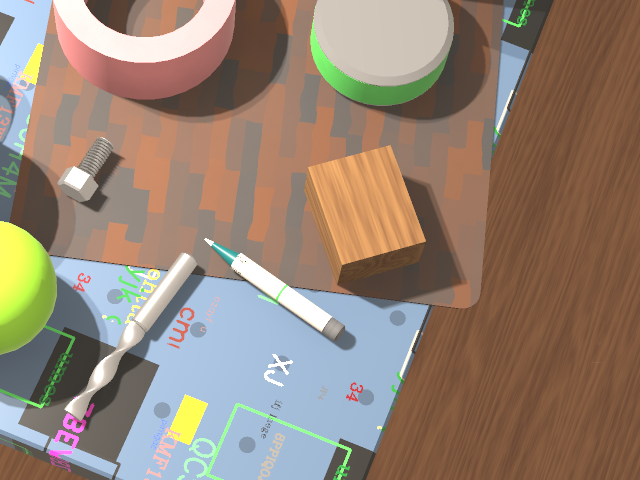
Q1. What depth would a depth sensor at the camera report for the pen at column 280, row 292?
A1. Roughly 982 millimeters

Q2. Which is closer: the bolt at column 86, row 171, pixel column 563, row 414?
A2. The bolt at column 86, row 171

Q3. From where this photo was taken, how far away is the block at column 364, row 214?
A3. Roughly 979 millimeters

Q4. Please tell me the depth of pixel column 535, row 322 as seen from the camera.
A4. Roughly 1656 millimeters

